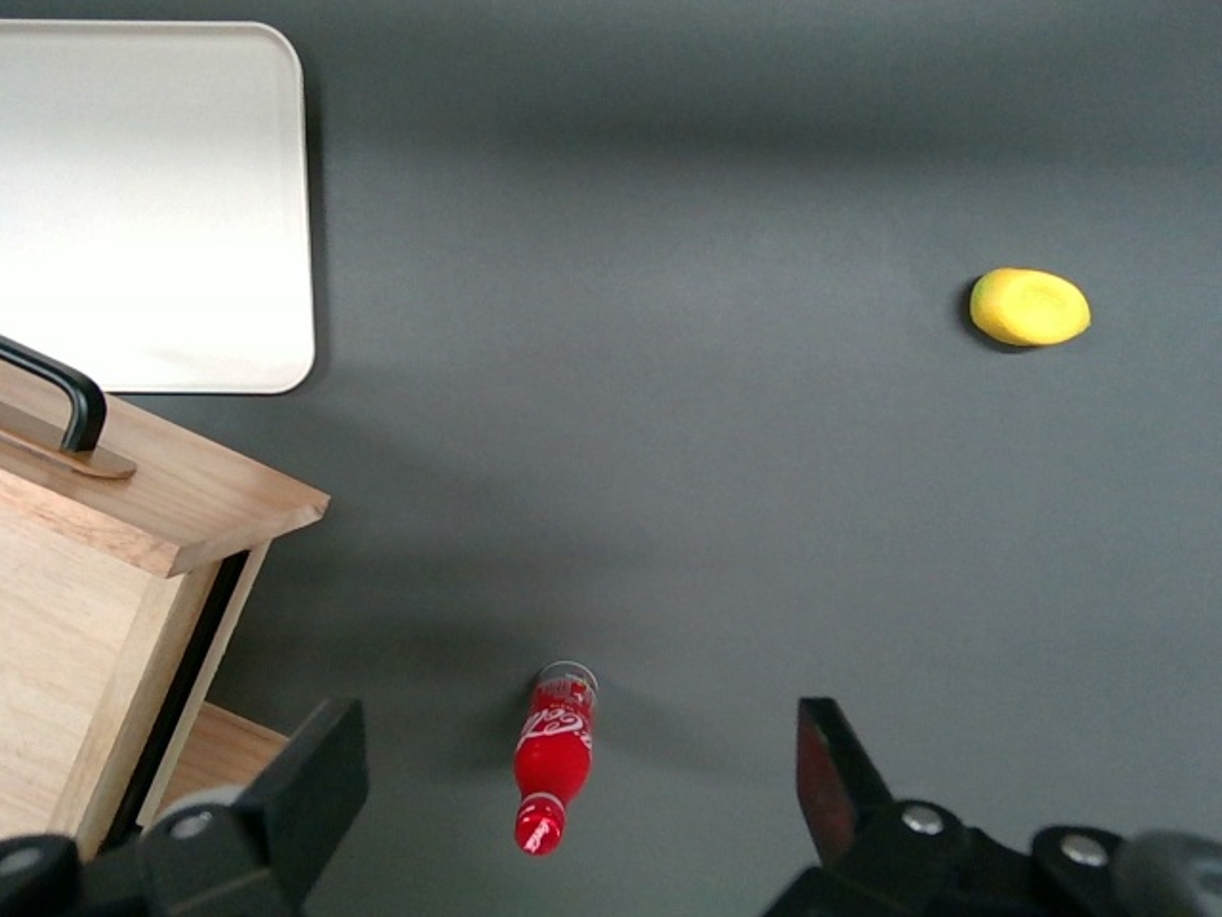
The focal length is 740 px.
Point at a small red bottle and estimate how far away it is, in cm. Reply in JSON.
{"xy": [554, 753], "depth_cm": 48.3}
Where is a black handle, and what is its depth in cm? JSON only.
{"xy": [83, 434], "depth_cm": 31.5}
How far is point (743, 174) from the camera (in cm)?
55.4
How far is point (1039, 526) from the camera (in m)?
0.589
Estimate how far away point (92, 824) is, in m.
0.338
